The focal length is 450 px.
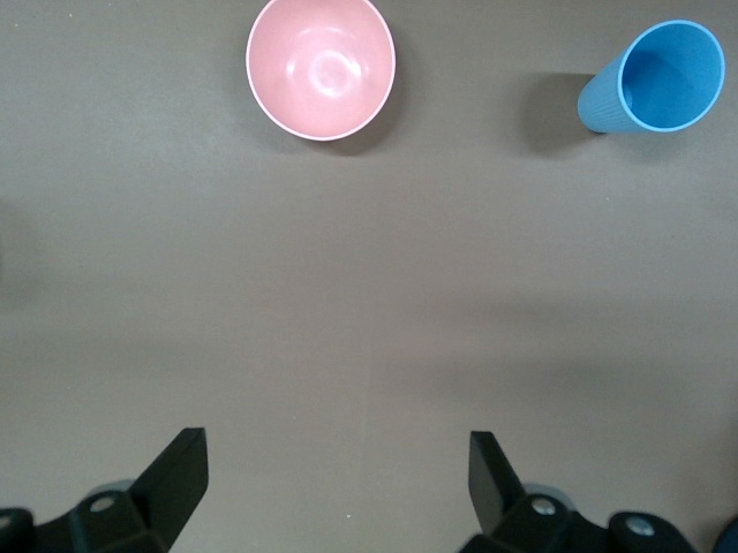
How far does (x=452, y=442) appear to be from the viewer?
0.523m

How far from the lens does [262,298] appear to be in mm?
496

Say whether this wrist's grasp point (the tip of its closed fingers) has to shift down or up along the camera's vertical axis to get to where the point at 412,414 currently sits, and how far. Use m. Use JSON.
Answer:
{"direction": "down", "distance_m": 0.098}

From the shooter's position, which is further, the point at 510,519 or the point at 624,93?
the point at 624,93

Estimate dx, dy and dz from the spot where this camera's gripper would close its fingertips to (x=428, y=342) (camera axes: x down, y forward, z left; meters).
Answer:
(0.013, 0.337, -0.074)

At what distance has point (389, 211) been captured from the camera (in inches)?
18.74

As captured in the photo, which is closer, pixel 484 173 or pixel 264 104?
pixel 264 104

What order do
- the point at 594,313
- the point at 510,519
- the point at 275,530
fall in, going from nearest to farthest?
the point at 510,519
the point at 594,313
the point at 275,530

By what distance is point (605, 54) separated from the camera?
0.443 m

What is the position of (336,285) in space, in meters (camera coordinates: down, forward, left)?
(0.008, 0.491, 0.039)

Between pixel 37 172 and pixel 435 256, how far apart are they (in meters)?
0.440

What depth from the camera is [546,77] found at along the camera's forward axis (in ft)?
1.469

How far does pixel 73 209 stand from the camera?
48.4 centimetres

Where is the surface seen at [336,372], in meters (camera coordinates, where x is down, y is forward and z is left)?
(0.108, 0.509, 0.041)

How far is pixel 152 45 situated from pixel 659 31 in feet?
1.527

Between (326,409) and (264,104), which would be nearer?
(264,104)

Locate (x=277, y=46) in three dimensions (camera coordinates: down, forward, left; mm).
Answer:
(-220, 421, 90)

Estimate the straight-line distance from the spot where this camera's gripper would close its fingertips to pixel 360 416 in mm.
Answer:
370

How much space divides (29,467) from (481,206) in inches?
24.51

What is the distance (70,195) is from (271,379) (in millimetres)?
299

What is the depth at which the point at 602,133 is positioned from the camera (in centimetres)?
45.6

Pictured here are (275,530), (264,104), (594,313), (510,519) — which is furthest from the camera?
(275,530)

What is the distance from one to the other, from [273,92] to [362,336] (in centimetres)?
26.9

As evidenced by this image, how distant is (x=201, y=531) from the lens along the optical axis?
0.556 meters

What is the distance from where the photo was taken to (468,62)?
447 mm

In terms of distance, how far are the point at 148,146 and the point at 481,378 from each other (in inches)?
17.47

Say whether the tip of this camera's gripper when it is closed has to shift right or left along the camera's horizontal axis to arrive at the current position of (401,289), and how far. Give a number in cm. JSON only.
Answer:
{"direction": "right", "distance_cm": 4.4}
